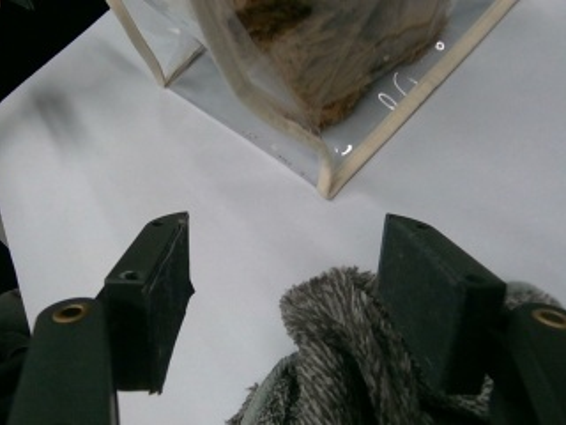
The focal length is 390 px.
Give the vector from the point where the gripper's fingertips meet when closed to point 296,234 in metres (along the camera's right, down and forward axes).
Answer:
(0.009, 0.005, 0.119)

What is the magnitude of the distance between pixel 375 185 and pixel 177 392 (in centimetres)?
16.1

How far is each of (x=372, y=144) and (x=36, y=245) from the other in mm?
292

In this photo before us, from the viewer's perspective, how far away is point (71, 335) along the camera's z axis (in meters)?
0.059

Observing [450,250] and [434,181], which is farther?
[434,181]

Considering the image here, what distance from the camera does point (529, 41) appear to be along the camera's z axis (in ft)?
0.802

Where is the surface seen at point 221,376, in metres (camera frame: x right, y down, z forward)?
(-0.033, 0.087, 0.201)

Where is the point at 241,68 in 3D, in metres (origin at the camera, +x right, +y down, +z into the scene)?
(-0.019, -0.066, 0.173)

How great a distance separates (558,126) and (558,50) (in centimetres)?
5.6

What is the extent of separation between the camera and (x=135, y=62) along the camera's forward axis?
1.409ft

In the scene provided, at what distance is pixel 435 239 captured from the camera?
0.089 m

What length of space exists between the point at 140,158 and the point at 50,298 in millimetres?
135

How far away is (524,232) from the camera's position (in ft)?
0.620

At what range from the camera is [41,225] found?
0.331 metres

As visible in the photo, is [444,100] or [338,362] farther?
[444,100]

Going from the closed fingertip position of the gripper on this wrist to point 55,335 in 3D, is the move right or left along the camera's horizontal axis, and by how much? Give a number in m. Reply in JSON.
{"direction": "left", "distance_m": 0.035}

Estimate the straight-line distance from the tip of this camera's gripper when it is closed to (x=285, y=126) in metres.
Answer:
0.103

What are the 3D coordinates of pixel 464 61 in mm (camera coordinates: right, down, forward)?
(114, -96, 255)

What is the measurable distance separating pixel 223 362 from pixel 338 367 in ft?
0.253

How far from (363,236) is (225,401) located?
0.113 metres

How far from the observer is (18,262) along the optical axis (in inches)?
12.47

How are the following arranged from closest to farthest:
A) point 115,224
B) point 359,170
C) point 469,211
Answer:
point 469,211, point 359,170, point 115,224

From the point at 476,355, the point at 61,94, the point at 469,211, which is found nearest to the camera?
the point at 476,355

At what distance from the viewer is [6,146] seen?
1.453 feet

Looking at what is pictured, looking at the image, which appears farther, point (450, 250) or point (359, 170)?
point (359, 170)

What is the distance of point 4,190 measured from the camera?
39.1 cm

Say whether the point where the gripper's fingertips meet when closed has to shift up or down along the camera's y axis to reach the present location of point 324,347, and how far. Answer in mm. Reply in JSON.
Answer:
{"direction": "down", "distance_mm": 46}
